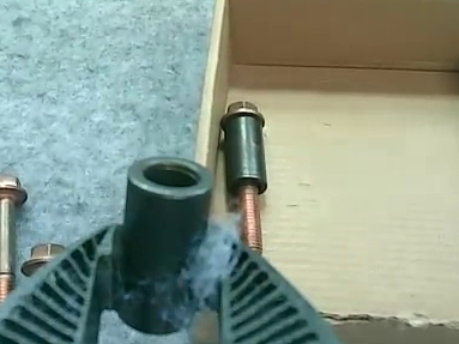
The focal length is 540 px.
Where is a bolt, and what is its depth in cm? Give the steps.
Location: (38, 251)
Edges: (21, 268), (57, 243)
Apparent size = sqrt((57 - 21)^2 + (268 - 243)^2) = 44 px
Actual size ≈ 1.7 cm
Depth = focal length * actual size / apparent size = 540 * 1.7 / 44 = 20.9 cm
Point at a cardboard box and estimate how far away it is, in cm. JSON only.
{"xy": [409, 107], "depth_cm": 27.1}
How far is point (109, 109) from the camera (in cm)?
28.0
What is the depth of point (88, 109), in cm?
28.0
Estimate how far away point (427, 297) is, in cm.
21.2
